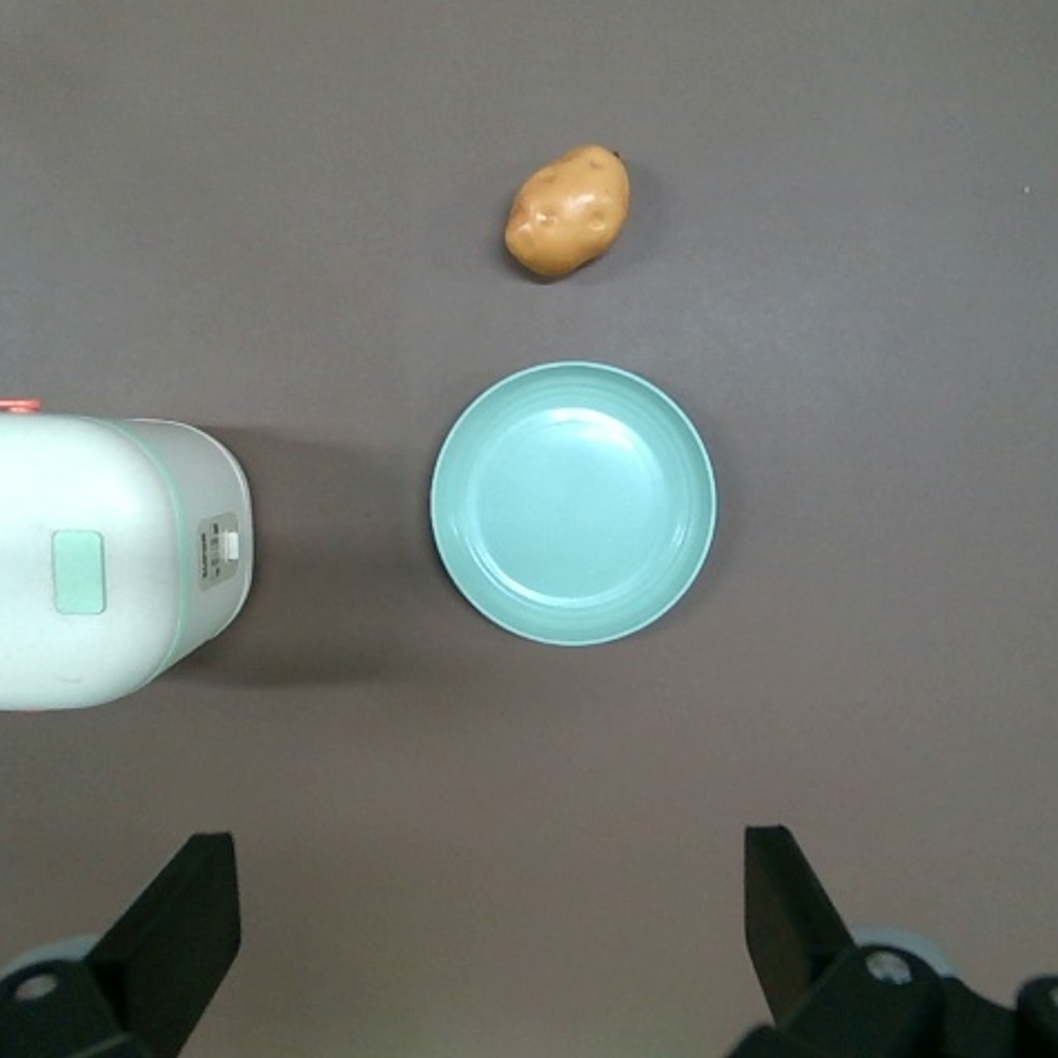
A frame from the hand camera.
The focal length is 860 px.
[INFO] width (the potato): 0.089 metres
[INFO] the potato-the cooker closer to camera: The cooker
